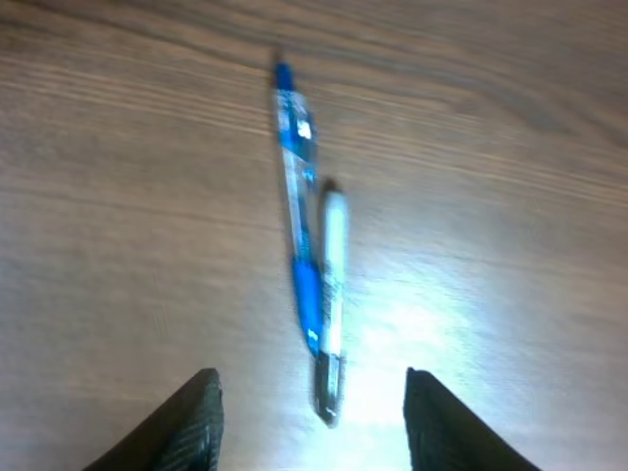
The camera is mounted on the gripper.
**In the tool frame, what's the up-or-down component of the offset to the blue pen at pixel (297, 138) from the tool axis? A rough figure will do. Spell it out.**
up three centimetres

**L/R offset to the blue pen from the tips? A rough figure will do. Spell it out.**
left one centimetre

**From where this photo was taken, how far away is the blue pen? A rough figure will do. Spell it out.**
nineteen centimetres

